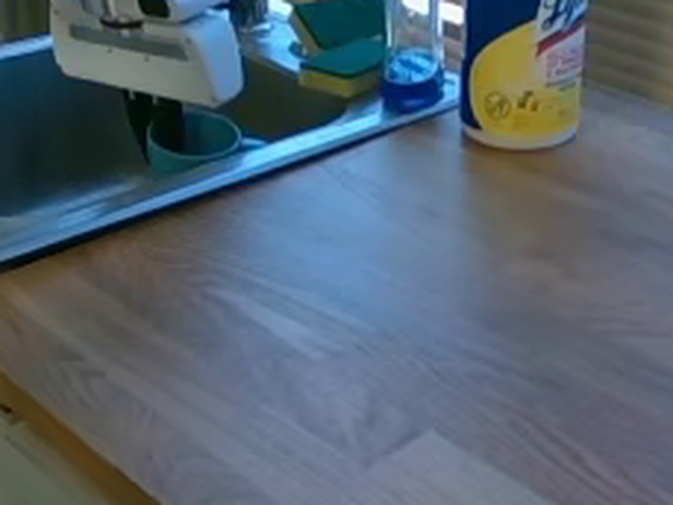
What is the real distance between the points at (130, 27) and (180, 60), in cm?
5.1
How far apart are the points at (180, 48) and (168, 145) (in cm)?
11.3
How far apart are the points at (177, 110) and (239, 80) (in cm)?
8.8
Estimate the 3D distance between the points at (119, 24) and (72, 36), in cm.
8.5
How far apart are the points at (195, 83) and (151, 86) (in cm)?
5.7
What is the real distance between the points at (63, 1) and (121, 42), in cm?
7.0
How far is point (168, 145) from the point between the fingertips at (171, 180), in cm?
4.7
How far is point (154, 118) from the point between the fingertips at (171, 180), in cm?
7.0
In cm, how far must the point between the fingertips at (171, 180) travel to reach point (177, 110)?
7.7
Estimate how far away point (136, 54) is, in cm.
100.9
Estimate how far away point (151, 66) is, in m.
1.01
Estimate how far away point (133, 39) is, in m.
1.01
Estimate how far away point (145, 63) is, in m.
1.01
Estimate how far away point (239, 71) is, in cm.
99.4
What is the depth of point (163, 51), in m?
0.99
